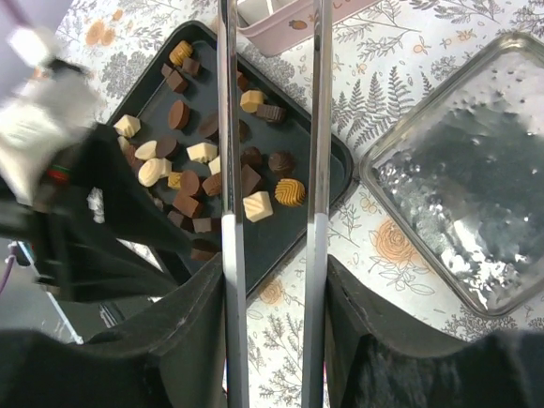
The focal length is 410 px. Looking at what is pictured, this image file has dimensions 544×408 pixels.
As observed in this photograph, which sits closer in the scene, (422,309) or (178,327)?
(178,327)

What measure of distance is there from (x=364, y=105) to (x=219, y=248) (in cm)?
21.9

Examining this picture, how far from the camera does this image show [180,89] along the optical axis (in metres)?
0.538

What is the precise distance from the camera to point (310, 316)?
0.378ft

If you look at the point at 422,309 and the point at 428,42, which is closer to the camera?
the point at 422,309

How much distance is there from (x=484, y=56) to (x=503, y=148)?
0.089 meters

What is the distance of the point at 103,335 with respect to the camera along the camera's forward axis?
0.075m

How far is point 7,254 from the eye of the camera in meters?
0.678

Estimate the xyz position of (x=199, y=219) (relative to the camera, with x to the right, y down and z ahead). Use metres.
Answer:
(-0.081, 0.018, 0.455)

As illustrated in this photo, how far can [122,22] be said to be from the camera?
655mm

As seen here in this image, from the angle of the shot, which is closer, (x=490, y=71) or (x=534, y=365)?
(x=534, y=365)

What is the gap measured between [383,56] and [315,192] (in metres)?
0.341

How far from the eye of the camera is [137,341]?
69 millimetres

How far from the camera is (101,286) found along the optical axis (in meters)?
0.294

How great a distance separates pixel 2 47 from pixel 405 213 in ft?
2.591

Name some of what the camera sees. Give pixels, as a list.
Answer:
- tray (298, 222)

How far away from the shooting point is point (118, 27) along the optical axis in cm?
65.5

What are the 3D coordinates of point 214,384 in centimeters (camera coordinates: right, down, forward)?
(-1.4, 4.4, 9.8)
